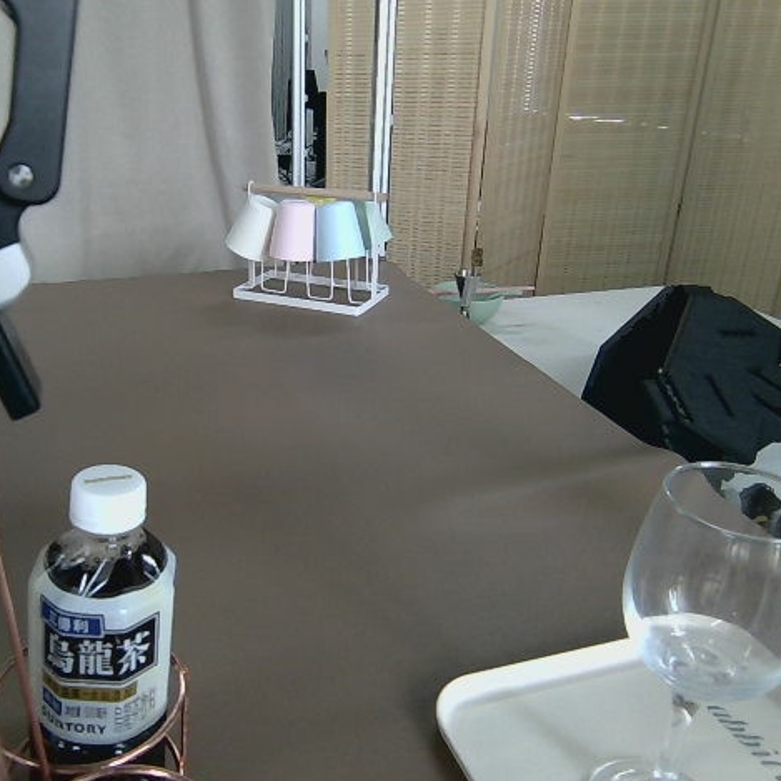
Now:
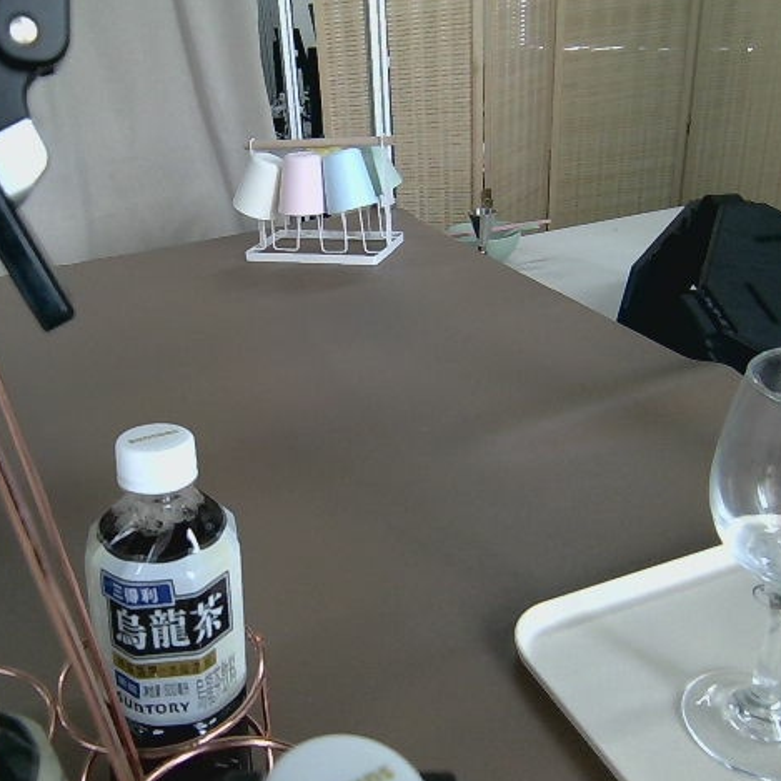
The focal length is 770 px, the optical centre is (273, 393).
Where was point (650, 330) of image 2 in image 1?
[611, 411]
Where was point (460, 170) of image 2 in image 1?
[453, 228]
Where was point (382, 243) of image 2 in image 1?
[366, 295]
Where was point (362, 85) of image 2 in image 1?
[366, 136]
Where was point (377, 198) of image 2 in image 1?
[365, 252]
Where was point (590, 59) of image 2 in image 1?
[590, 132]
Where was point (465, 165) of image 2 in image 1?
[459, 223]
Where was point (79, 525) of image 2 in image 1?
[28, 550]
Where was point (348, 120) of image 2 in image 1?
[350, 168]
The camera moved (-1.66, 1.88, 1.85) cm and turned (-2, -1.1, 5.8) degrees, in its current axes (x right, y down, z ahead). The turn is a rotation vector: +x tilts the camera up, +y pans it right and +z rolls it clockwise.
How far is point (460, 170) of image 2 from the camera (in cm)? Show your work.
Match in image 1: (453, 228)
Lens distortion: small
With the camera's turn undone = (453, 228) rotated by (2, 1.1, -5.8) degrees = (451, 180)
Parallax in y = 180 − 170 = 10 px
Pixels from centre = 180 − 393 = -213 px
Depth = (focal length × move down − pixels from centre × move ahead) / parallax = (770 × 1.88 − (-213) × 1.85) / 10 = (1447.6 − (-394.05)) / 10 = 1841.65 / 10 = 184.2 cm
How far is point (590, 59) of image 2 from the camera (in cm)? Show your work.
Match in image 1: (590, 132)
Lens distortion: small
With the camera's turn undone = (590, 132) rotated by (2, 1.1, -5.8) degrees = (582, 67)
Parallax in x = 582 − 590 = -8 px, too small to triangulate
Depth ≈ 204.2 cm
